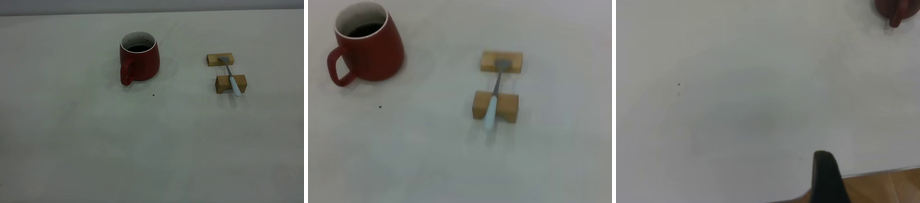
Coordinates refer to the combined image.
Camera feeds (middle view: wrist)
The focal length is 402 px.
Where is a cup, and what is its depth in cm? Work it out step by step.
Pixel: (367, 45)
Endpoints: (338, 46), (400, 37)
Apparent span = √((400 - 338)² + (46 - 37)²) = 63 px
Actual span ≈ 9.2 cm
Depth = focal length · actual span / apparent span = 402 · 9.2 / 63 = 58.7 cm
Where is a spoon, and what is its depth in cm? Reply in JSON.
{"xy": [493, 97], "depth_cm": 54.6}
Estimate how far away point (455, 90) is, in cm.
59.7
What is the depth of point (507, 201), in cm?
50.2
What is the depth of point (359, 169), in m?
0.55
